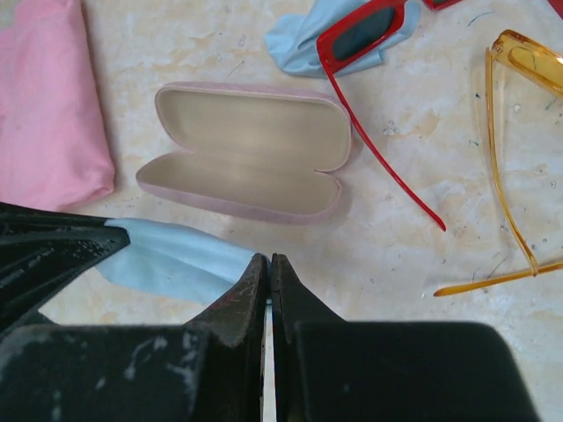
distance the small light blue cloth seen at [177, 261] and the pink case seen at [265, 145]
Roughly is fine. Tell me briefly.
About 0.15 m.
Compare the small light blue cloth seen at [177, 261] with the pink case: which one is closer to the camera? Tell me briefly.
The small light blue cloth, it seems.
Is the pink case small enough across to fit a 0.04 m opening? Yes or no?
No.
